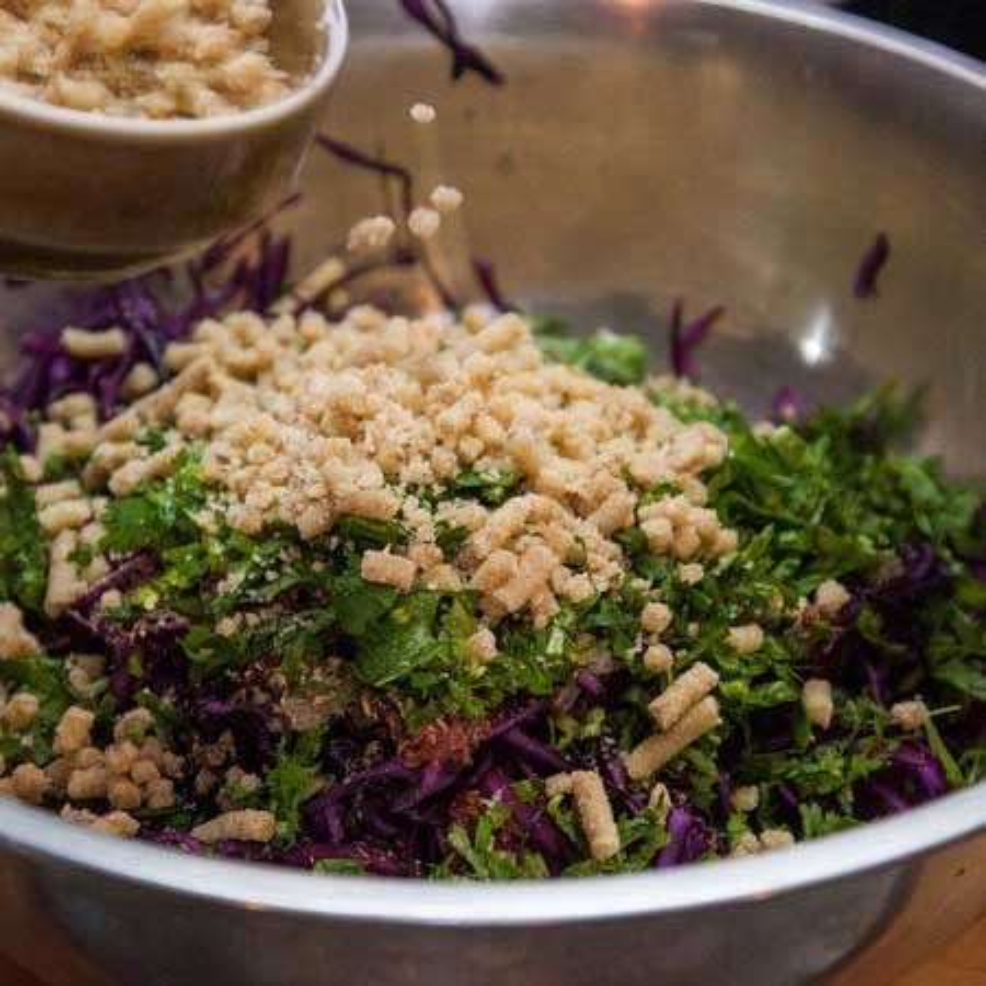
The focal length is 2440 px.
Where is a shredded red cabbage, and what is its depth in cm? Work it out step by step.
Pixel: (873, 268)
Endpoints: (860, 299), (884, 233)
Size in the image = sqrt((884 - 860)^2 + (299 - 233)^2) = 70 px
True size ≈ 2.1 cm
Distance = focal length * true size / size in the image = 2440 * 2.1 / 70 = 73.2 cm
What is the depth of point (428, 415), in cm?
62.3
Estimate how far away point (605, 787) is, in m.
0.593
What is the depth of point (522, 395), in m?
0.640
